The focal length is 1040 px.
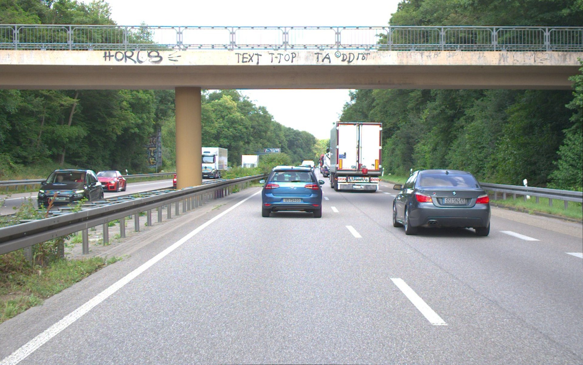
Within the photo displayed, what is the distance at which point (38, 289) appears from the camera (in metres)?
11.9

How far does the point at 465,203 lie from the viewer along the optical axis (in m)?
21.2

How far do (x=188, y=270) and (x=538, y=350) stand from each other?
6.92 meters

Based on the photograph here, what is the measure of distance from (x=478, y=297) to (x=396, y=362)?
170 inches

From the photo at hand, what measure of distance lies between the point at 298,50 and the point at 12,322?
3214 centimetres

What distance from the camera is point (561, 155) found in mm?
48709

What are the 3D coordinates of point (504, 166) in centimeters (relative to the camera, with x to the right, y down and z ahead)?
(1215, -69, 5888)

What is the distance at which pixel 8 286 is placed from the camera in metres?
12.0

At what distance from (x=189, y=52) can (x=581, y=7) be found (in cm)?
1966

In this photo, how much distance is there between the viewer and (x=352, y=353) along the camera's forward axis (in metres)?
8.42

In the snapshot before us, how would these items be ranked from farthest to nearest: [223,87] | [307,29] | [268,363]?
[223,87]
[307,29]
[268,363]

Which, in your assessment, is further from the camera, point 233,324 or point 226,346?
point 233,324

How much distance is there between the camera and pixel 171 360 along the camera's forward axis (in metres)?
8.04

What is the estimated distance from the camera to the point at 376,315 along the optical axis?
10.7m

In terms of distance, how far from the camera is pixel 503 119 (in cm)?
6227

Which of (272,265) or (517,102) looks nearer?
(272,265)

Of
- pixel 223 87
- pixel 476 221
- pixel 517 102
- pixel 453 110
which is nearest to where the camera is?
pixel 476 221

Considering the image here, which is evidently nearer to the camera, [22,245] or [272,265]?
[22,245]

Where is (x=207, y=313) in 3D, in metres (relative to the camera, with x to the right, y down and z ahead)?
(-0.84, 1.36, 10.62)

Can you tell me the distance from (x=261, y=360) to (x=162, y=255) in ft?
29.2

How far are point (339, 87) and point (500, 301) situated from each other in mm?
33286

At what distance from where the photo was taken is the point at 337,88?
1815 inches

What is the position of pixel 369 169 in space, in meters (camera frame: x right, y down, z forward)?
(4.41, -0.51, 57.67)
